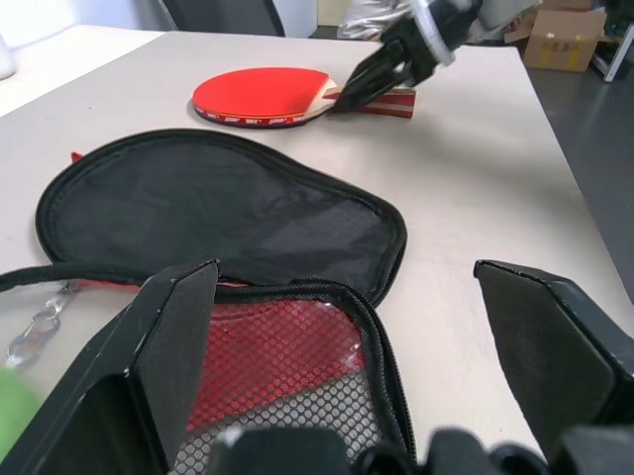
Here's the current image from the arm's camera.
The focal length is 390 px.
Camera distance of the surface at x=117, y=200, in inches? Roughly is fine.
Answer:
Maybe 12 in.
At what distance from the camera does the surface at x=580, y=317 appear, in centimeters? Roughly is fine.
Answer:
Somewhere near 7 cm.
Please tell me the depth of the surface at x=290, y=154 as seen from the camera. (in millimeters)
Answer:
Somewhere near 361 mm.
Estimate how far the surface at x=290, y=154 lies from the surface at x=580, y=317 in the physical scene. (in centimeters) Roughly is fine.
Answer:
It comes to 32 cm.
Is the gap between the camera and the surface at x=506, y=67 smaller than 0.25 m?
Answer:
No.
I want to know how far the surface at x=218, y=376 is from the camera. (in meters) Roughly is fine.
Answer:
Approximately 0.19 m.
